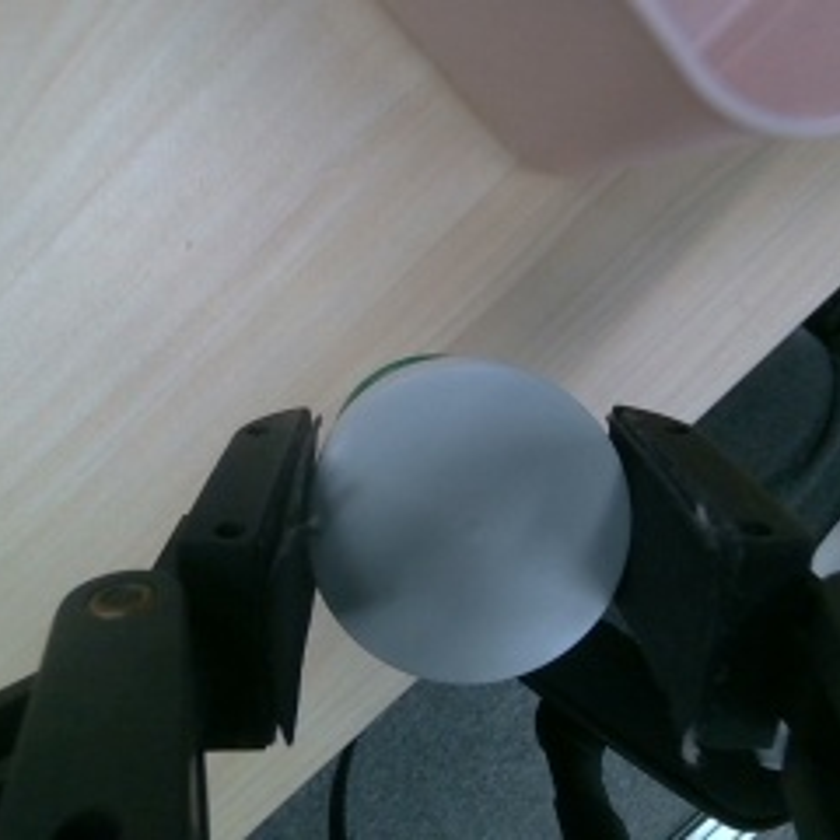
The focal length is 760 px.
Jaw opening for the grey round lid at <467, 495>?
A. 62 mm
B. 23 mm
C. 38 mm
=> C
